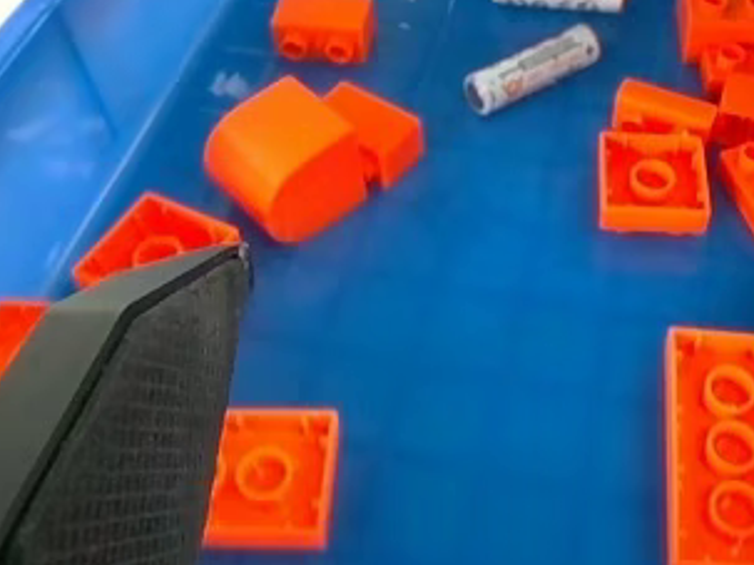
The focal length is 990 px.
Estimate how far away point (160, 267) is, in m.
0.091
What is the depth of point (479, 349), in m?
0.246
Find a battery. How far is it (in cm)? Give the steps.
Position in the image: (493, 88)
Opposite edges: (468, 99), (596, 39)
Size in the image = √((596 - 468)² + (99 - 39)²) = 141 px
True size ≈ 4.5 cm
Depth = focal length · true size / size in the image = 990 · 4.5 / 141 = 31.6 cm
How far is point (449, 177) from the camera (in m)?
0.283
